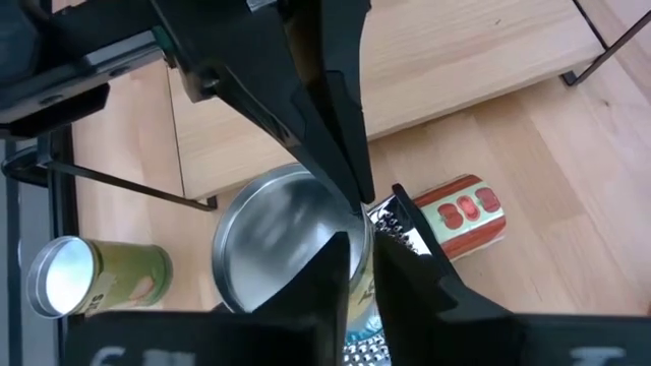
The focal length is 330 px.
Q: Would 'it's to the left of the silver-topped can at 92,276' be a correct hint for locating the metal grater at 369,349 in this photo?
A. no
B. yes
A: A. no
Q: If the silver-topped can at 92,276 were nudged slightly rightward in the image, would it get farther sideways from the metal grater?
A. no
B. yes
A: A. no
